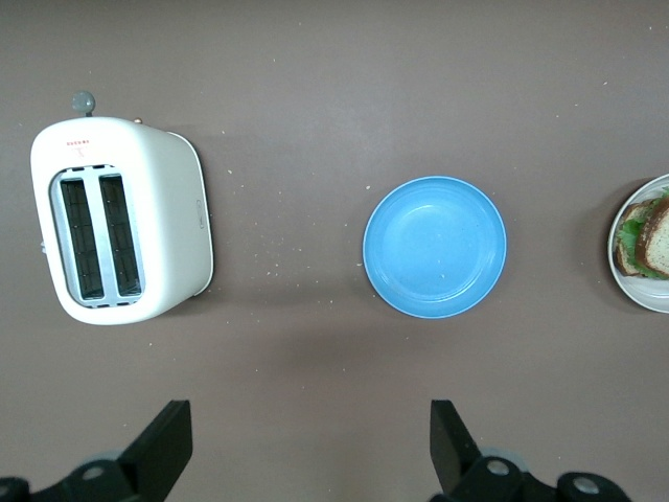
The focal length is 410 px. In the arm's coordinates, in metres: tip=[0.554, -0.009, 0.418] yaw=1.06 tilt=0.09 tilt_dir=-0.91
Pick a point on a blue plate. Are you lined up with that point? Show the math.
Blue plate: at (435, 235)
Going straight down, the gripper lands at: (340, 248)
Gap right in the image ≈ 0.135 m
Gap up in the image ≈ 0.017 m
Image right, in the arm's axes = (cos(yaw), sin(yaw)) = (cos(1.06), sin(1.06)) = (0.489, 0.872)
Image up, in the arm's axes = (-sin(yaw), cos(yaw)) = (-0.872, 0.489)
Move = gap right × image right + gap up × image up = 0.135 × (0.489, 0.872) + 0.017 × (-0.872, 0.489) = (0.051, 0.126) m
Goal = tip + move = (0.554, -0.009) + (0.051, 0.126) = (0.605, 0.117) m
Length of the move = √(0.051² + 0.126²) = 0.136 m
Lined up (within 0.02 m)? 0.136 ≥ 0.02, so no
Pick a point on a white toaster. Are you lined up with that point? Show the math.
White toaster: at (119, 183)
Going straight down, the gripper lands at: (340, 248)
Gap right in the image ≈ -0.244 m
Gap up in the image ≈ 0.097 m
Image right, in the arm's axes = (cos(yaw), sin(yaw)) = (cos(1.06), sin(1.06)) = (0.489, 0.872)
Image up, in the arm's axes = (-sin(yaw), cos(yaw)) = (-0.872, 0.489)
Move = gap right × image right + gap up × image up = -0.244 × (0.489, 0.872) + 0.097 × (-0.872, 0.489) = (-0.204, -0.165) m
Goal = tip + move = (0.554, -0.009) + (-0.204, -0.165) = (0.350, -0.174) m
Length of the move = √((-0.204)² + (-0.165)²) = 0.262 m
Lined up (within 0.02 m)? 0.262 ≥ 0.02, so no
